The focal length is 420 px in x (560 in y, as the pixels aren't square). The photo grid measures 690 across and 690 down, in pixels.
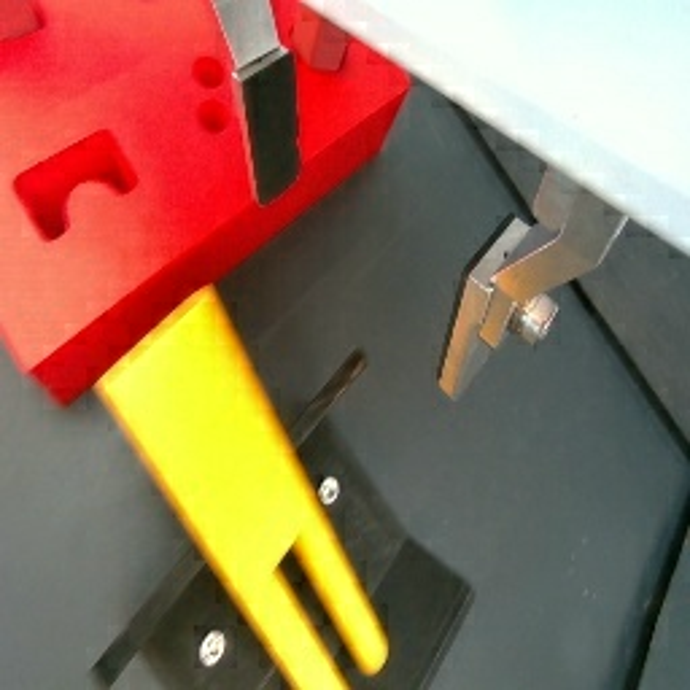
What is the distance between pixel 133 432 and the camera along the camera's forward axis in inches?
4.73

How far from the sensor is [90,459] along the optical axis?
0.646 ft

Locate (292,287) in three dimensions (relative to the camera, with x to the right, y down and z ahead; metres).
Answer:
(-0.026, -0.026, 0.251)

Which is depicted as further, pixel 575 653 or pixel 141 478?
pixel 575 653

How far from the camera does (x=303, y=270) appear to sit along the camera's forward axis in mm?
256

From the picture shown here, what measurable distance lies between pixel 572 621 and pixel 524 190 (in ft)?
0.737

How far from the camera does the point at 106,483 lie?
0.645ft

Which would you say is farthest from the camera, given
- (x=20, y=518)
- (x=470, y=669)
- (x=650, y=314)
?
(x=650, y=314)

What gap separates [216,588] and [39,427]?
0.100m

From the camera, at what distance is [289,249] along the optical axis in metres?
0.256

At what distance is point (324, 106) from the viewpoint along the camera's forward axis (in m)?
0.227

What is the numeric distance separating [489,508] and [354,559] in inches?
3.67

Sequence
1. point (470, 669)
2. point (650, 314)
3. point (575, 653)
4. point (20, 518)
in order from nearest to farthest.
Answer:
1. point (20, 518)
2. point (470, 669)
3. point (575, 653)
4. point (650, 314)

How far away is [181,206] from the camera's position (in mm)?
188

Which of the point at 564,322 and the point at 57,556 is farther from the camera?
the point at 564,322

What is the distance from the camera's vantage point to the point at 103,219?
176 millimetres

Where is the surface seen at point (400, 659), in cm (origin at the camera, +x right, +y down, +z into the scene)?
(2.9, 10.9, 19.3)

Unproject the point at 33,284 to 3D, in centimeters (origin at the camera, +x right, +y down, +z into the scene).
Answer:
(-11.8, -1.8, 16.2)

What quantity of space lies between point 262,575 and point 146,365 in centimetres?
7.0

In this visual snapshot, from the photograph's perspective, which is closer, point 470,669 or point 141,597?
point 141,597

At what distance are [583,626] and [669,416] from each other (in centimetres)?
14.5

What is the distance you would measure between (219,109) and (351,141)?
2.98 inches

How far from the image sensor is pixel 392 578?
21.8 centimetres
